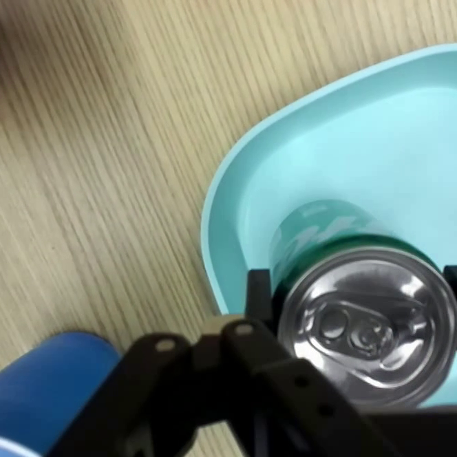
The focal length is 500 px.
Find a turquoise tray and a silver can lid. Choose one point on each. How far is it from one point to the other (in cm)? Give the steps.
Turquoise tray: pixel (440, 140), depth ≈ 25.4 cm
Silver can lid: pixel (369, 319), depth ≈ 14.7 cm
Gap across the image ≈ 9.5 cm
Depth gap = 25.4 − 14.7 = 10.7 cm
Straight-line distance = √(gap across the image² + depth gap²) = √(9.5² + 10.7²) = 14.3 cm
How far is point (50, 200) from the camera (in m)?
0.257
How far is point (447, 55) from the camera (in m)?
0.229
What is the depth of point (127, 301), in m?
0.270
